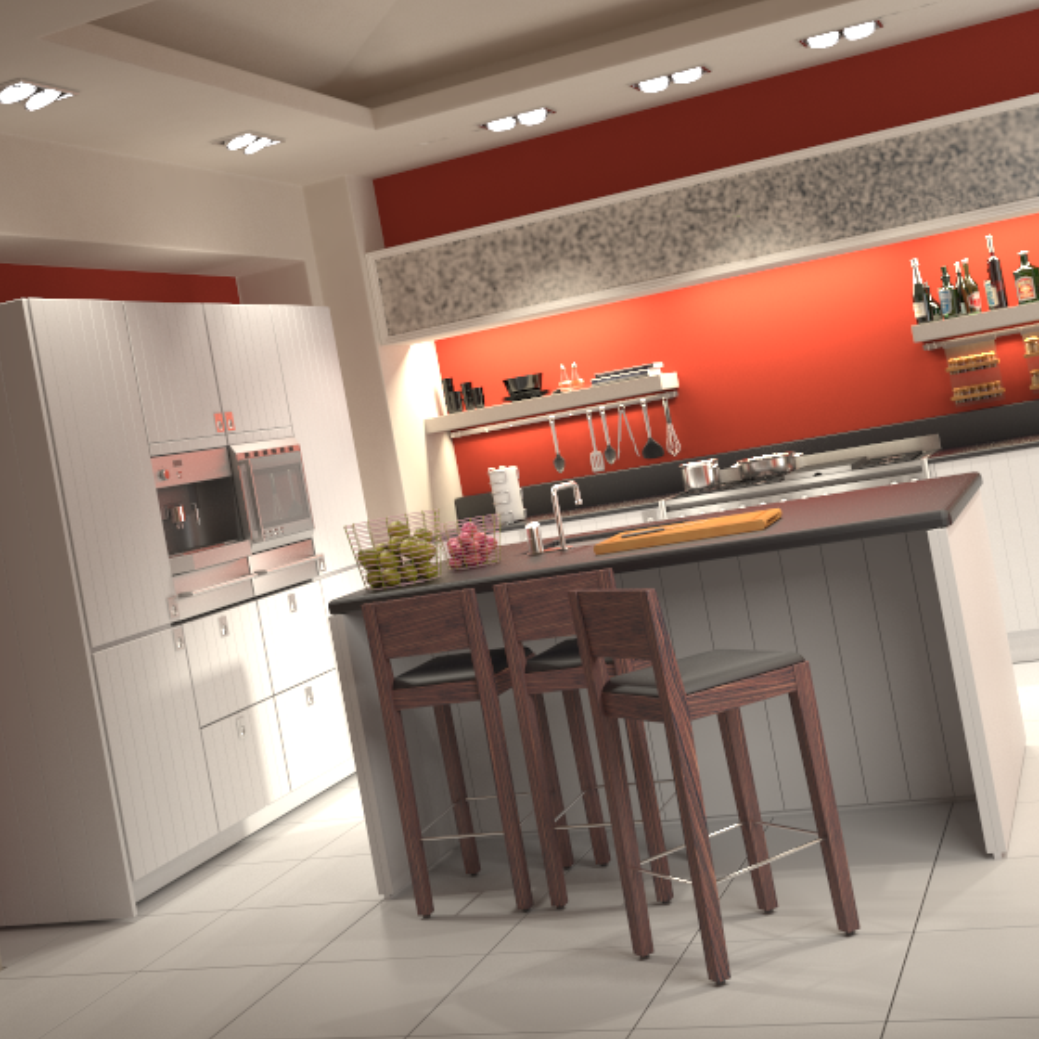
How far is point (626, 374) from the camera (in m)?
8.878
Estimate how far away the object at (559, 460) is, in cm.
920.5
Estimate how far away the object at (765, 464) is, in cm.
853.0
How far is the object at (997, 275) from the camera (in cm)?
812.8
